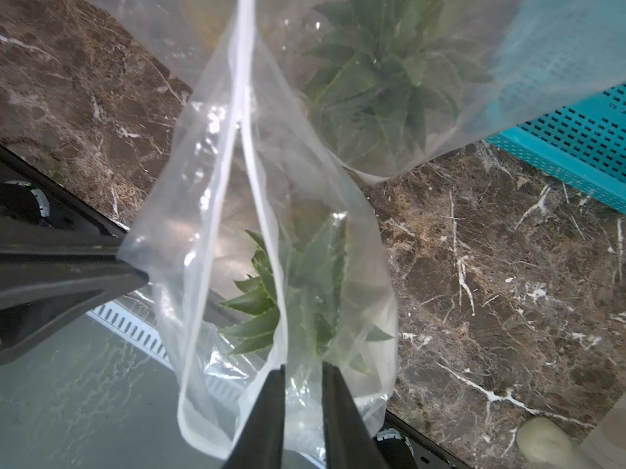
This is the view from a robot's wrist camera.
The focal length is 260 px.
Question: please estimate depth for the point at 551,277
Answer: 392 millimeters.

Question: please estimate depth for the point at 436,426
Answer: 395 millimeters.

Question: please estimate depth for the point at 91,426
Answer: 391 millimeters.

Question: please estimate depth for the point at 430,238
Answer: 377 millimeters.

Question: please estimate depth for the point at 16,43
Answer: 323 millimeters.

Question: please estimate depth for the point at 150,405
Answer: 390 millimeters.

